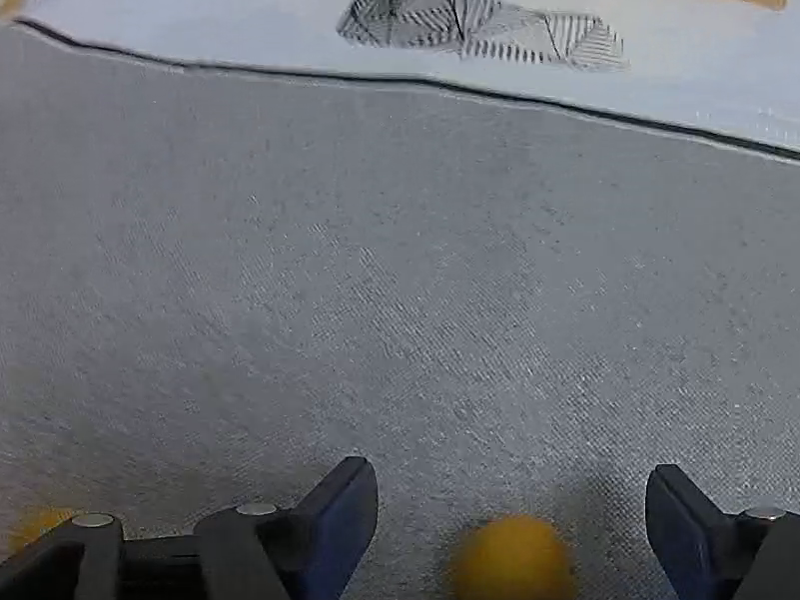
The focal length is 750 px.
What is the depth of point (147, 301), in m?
0.193
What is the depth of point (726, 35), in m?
0.324
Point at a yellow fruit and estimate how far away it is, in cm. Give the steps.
Location: (510, 587)
Opposite edges: (448, 593), (573, 566)
Span in pixels = sqrt((573 - 448)**2 + (593 - 566)**2) = 128 px
True span ~ 2.7 cm
Depth = focal length * true span / span in pixels = 750 * 2.7 / 128 = 15.8 cm
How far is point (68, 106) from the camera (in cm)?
23.9
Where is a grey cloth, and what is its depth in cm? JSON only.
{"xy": [520, 283], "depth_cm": 21.6}
